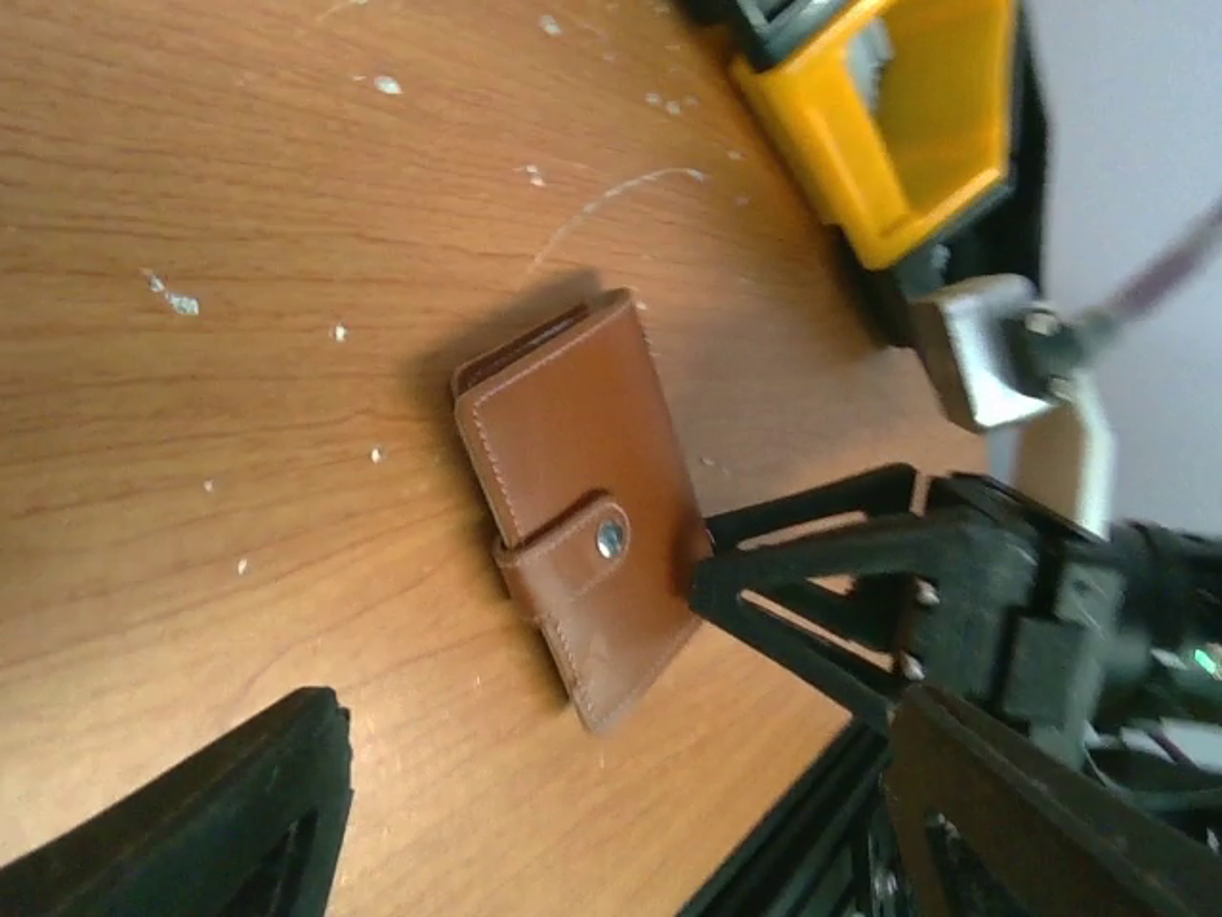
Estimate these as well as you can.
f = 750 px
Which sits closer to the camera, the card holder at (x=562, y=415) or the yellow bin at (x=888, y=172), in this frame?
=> The closer one is the card holder.
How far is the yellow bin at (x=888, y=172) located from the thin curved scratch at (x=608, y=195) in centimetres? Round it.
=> That's roughly 15 centimetres.
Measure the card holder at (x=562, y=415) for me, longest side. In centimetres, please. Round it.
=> It comes to about 11 centimetres.
